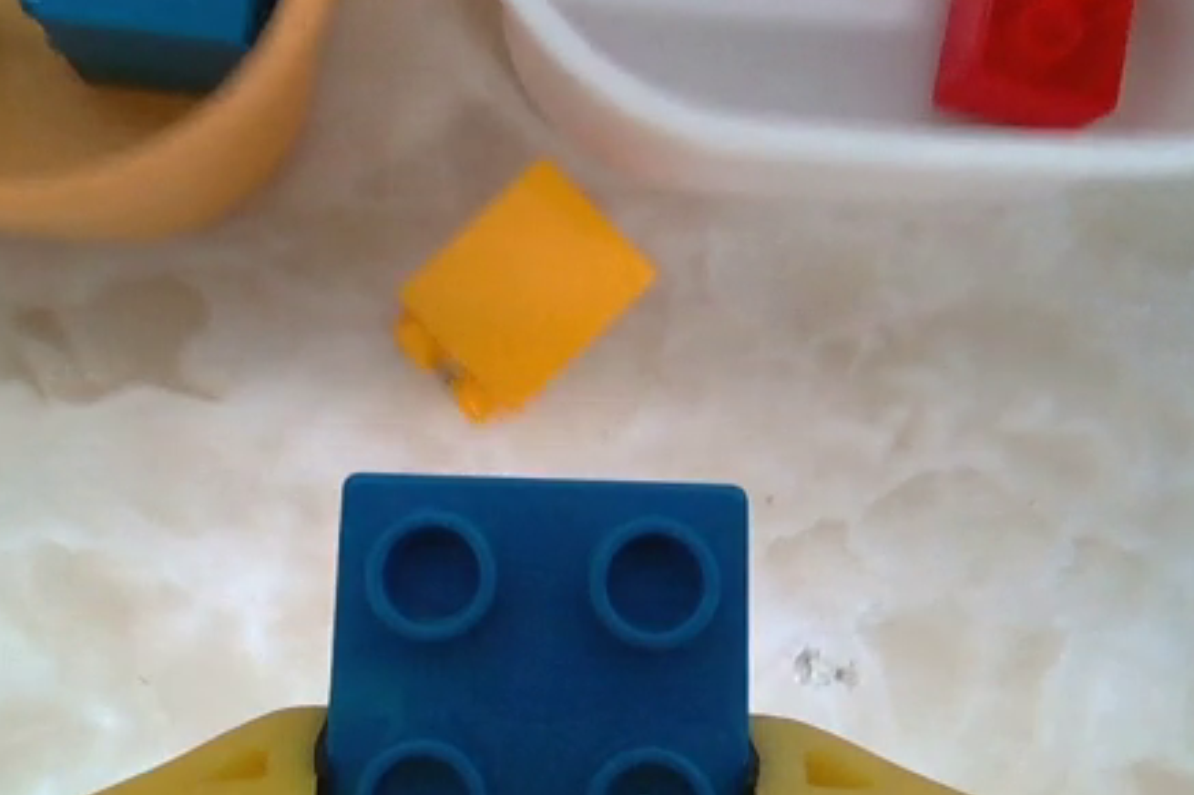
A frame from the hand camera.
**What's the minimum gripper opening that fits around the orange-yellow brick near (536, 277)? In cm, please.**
4.2 centimetres

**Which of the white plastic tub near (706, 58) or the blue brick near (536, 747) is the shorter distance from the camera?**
The blue brick

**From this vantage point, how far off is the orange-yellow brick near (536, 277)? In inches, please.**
7.8 inches

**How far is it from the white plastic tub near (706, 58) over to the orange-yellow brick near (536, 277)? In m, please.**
0.074 metres

